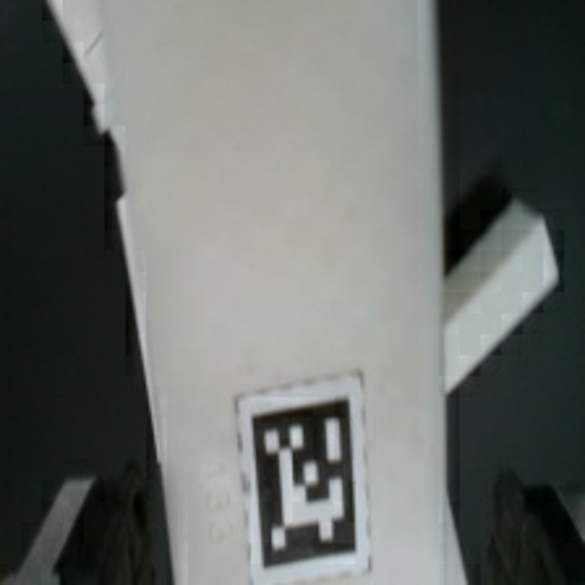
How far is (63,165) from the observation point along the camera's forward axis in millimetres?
234

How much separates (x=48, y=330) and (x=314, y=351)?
0.747 feet

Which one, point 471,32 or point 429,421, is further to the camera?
point 471,32

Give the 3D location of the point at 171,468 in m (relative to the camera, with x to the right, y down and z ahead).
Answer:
(-0.025, 0.021, 0.083)

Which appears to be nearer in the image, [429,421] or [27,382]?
[429,421]

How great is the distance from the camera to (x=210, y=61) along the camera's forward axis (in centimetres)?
7.2

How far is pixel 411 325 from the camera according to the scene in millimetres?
79

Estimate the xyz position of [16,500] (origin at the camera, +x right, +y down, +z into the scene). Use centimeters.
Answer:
(-18.0, 7.7, 26.6)

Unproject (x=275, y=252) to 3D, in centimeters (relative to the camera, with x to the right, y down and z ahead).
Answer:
(-0.4, -0.4, 7.7)

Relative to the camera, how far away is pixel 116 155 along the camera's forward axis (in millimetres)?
234

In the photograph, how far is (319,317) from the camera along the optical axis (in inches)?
3.10

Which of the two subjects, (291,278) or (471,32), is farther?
(471,32)

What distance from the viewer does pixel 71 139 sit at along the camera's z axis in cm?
23.2

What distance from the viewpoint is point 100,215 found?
0.24 m

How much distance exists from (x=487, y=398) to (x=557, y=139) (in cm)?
9.5

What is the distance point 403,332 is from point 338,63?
0.03 metres

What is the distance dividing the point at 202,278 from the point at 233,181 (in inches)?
0.47

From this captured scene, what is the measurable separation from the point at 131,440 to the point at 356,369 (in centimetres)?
21.9

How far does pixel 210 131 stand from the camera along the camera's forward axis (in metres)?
0.07

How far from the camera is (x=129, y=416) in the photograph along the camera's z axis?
0.26 meters
